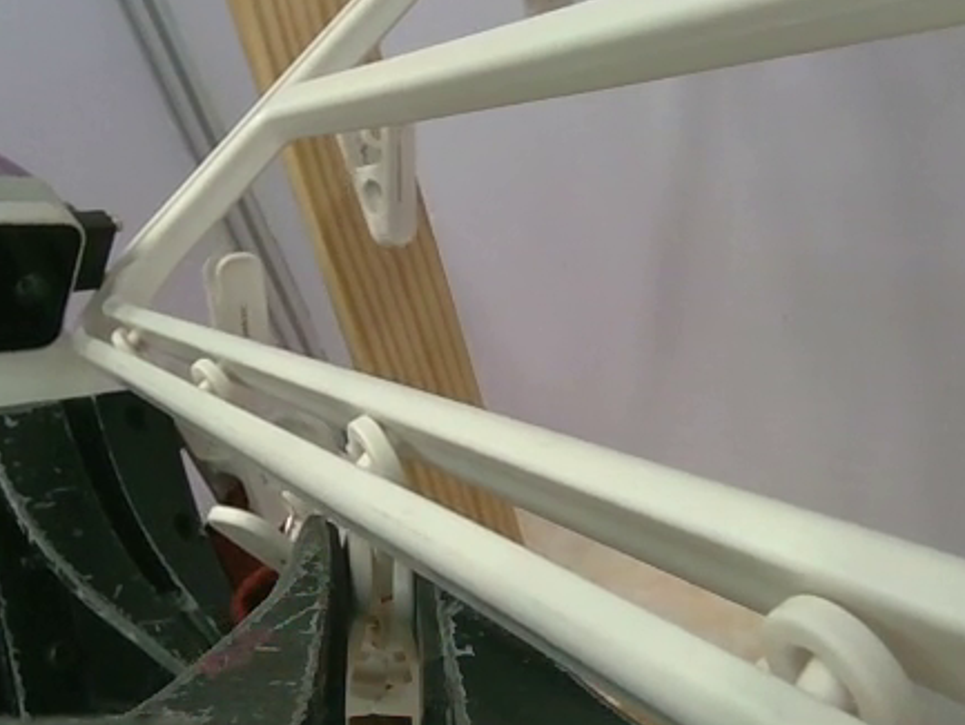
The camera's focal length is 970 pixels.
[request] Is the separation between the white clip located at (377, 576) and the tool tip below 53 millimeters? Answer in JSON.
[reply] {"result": true}
